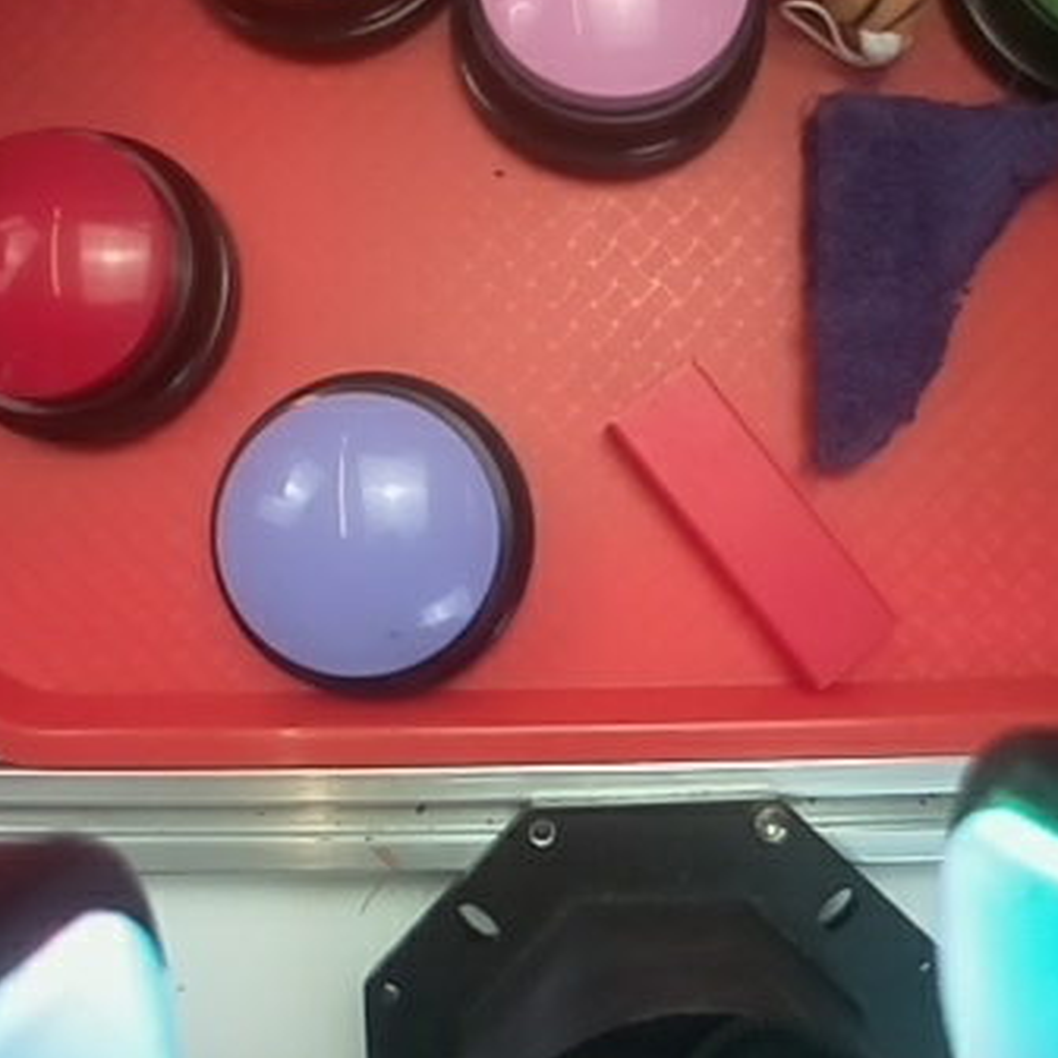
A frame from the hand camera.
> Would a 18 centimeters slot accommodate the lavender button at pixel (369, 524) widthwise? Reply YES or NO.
YES
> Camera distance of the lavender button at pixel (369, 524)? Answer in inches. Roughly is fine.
10 inches
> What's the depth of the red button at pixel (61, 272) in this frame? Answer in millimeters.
252 millimeters
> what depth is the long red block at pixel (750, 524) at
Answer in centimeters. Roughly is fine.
27 centimeters
